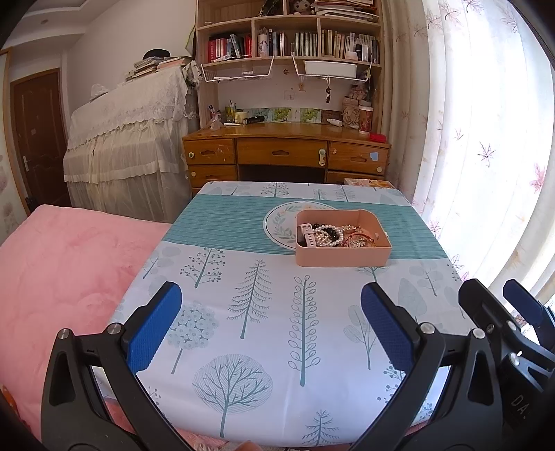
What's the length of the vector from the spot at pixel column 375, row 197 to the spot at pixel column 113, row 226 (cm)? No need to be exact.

around 106 cm

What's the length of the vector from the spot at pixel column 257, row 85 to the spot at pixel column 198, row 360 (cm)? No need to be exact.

around 180 cm

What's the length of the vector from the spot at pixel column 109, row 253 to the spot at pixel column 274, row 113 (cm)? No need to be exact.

around 152 cm

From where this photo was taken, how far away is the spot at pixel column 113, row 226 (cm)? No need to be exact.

around 76 cm

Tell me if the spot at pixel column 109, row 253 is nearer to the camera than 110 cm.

yep

